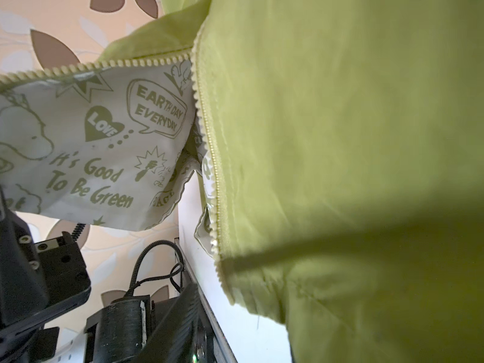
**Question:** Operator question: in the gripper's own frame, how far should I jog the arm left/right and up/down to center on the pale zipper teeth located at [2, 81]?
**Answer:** 0.109 meters left and 0.082 meters up

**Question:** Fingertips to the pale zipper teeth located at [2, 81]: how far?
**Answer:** 0.143 meters

